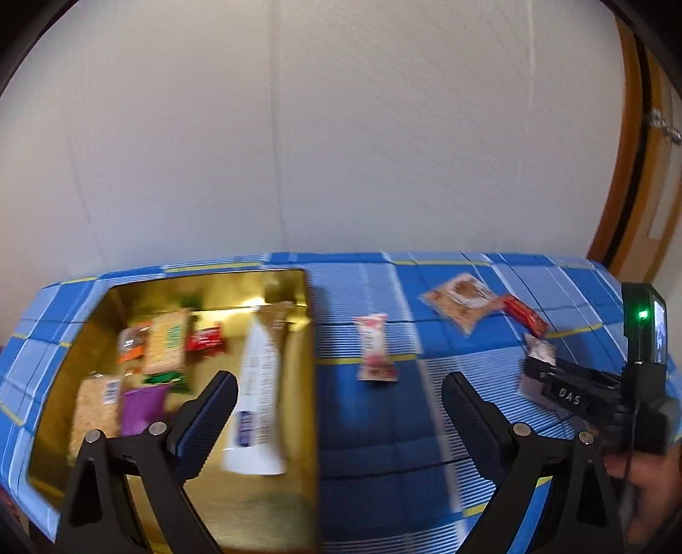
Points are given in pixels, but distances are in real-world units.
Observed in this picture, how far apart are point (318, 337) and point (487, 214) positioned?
1.179 feet

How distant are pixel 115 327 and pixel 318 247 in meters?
0.33

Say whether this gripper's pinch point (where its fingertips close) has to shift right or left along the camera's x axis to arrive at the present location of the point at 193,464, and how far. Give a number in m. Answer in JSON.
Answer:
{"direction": "left", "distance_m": 0.047}

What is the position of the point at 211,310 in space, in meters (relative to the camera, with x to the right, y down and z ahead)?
(-0.153, 0.016, 0.288)

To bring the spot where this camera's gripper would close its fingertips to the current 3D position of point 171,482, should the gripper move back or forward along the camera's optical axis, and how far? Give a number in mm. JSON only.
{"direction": "back", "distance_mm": 87}

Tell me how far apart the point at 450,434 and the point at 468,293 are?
165 mm

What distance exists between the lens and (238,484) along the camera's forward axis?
0.15 meters

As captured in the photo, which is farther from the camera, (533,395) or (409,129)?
(409,129)

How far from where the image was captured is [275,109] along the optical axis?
268 mm

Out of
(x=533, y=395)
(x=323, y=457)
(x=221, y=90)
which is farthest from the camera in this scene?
(x=221, y=90)

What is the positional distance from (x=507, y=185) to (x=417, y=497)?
0.46m

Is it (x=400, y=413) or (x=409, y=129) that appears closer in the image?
(x=400, y=413)

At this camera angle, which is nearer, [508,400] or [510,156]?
[508,400]

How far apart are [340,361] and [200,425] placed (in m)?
0.17

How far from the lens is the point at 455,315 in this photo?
26.5 centimetres

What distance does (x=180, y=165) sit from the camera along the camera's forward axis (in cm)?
29.3

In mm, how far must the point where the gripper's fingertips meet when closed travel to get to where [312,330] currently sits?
72

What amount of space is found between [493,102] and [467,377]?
1.275 ft

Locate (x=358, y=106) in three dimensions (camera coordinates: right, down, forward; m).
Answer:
(0.025, -0.249, 0.275)

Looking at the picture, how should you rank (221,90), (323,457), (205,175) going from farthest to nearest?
(205,175)
(221,90)
(323,457)

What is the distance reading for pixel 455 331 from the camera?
0.27 metres

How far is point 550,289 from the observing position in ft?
1.04

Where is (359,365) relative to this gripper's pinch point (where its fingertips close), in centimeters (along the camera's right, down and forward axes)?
(1.9, 2.8, 10.5)

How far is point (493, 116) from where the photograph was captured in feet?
0.90

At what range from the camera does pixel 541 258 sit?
15.21 inches

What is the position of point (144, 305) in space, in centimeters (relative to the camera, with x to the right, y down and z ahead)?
(-25.1, 1.0, 26.9)

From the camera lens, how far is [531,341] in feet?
0.79
